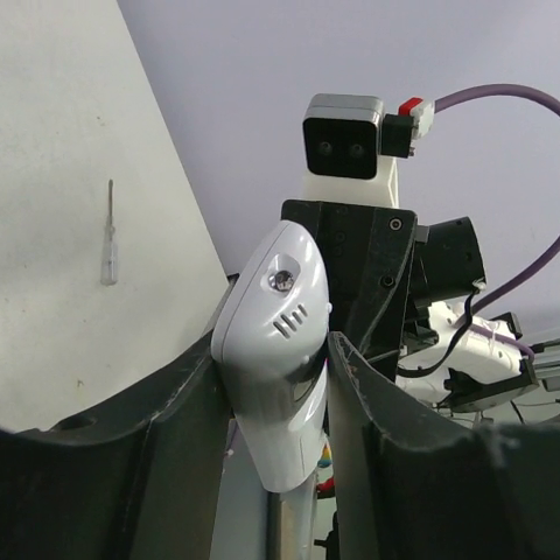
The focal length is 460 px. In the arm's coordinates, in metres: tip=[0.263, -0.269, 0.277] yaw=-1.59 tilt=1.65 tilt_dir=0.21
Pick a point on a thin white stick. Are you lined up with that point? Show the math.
Thin white stick: at (109, 233)
Spot straight below the gripper: left of the picture
Offset right in the picture ≈ 0.082 m
Offset up in the picture ≈ 0.332 m
Picture right, in the arm's axes = (cos(yaw), sin(yaw)) = (cos(-1.59), sin(-1.59)) = (-0.019, -1.000)
Picture up, in the arm's axes = (-sin(yaw), cos(yaw)) = (1.000, -0.019)
Move = offset right × picture right + offset up × picture up = 0.082 × (-0.019, -1.000) + 0.332 × (1.000, -0.019) = (0.330, -0.088) m
Goal = tip + move = (0.263, -0.269) + (0.330, -0.088) = (0.593, -0.357) m
Length of the move = √(0.330² + (-0.088)²) = 0.342 m
Lined up (within 0.02 m)? 0.342 ≥ 0.02, so no
